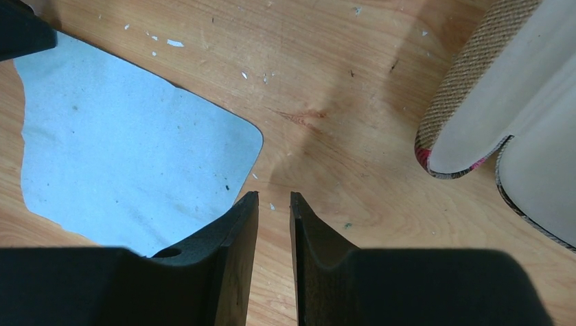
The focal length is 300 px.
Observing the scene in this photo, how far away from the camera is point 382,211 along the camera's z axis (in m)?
0.160

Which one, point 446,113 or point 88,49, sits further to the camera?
point 88,49

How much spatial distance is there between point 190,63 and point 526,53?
0.135m

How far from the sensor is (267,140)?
0.156 metres

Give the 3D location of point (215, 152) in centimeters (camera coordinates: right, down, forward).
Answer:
(-4.0, -0.6, 16.4)

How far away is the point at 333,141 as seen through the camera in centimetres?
15.0

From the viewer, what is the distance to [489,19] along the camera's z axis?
0.082 meters

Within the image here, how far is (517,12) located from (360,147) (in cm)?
8.2

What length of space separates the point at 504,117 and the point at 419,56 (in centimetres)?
4.5

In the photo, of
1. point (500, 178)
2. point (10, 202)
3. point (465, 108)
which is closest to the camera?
point (465, 108)

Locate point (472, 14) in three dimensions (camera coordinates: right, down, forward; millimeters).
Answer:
(75, -60, 119)

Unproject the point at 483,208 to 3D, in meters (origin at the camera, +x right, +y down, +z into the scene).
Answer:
(0.099, 0.023, 0.149)

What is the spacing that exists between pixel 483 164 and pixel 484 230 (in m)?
0.038

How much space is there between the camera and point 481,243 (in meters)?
0.157

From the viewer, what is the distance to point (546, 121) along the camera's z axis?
0.423ft

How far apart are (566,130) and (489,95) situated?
72mm

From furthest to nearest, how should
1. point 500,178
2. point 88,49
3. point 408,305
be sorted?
1. point 88,49
2. point 500,178
3. point 408,305

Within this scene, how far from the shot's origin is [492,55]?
81 mm

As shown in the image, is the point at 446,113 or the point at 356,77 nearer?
the point at 446,113

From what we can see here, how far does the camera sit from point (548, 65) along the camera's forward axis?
0.108 metres

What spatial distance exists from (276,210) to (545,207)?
0.125 m

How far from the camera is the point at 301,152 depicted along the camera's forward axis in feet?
0.509
